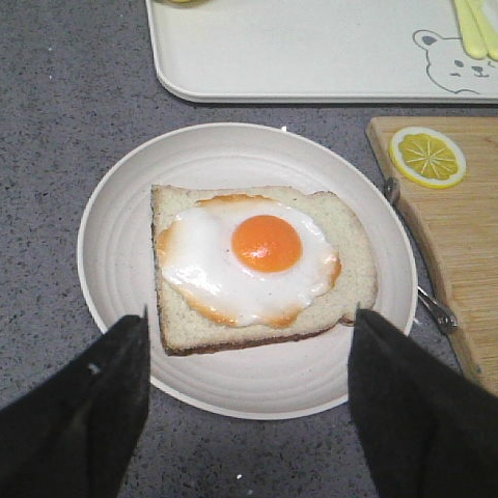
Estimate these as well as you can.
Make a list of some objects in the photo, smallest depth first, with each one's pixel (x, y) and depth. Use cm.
- bread slice: [183, 331], 27.1 cm
- white plate: [283, 381], 27.8 cm
- fried egg: [237, 259], 29.2 cm
- metal utensil: [442, 314], 31.5 cm
- lemon slice: [426, 157], 37.9 cm
- yellow utensil: [474, 45], 50.0 cm

